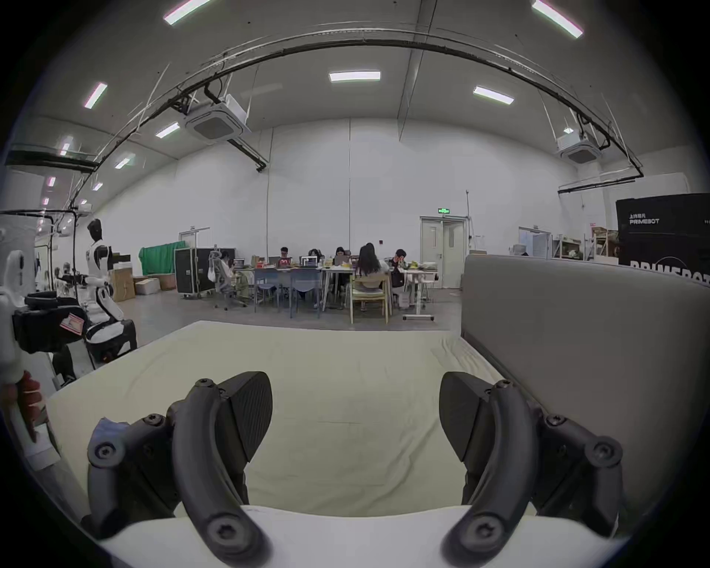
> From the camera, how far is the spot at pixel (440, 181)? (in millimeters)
5619
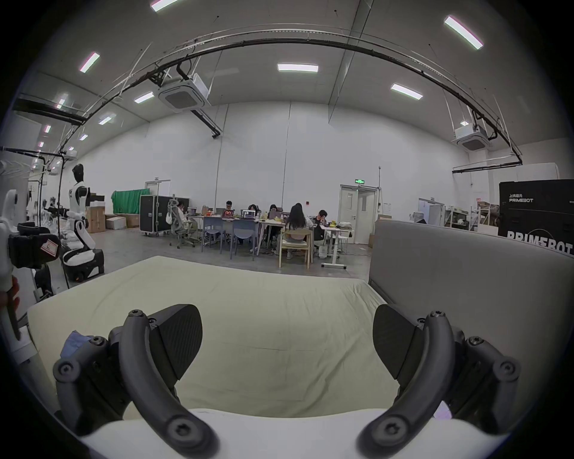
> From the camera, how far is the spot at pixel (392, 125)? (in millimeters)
5502
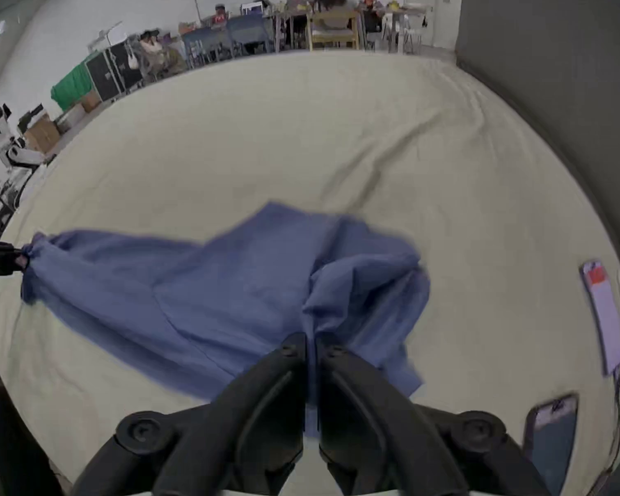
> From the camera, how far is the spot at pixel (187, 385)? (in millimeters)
135
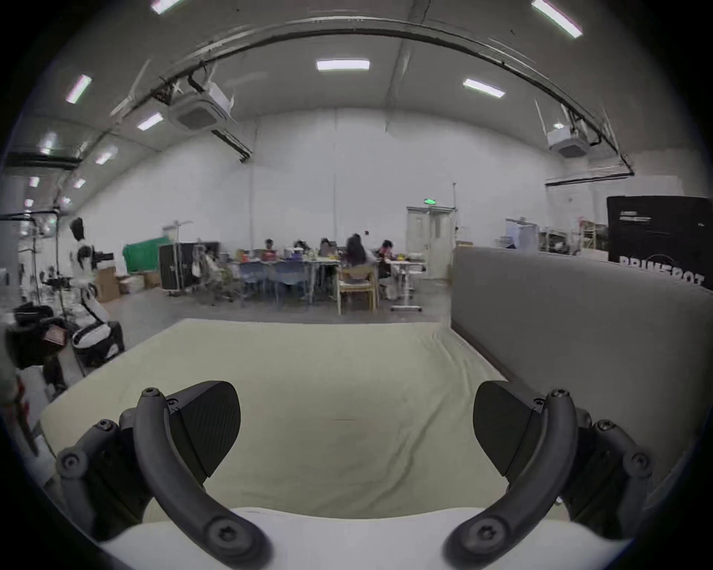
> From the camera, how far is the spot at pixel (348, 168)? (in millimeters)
5551
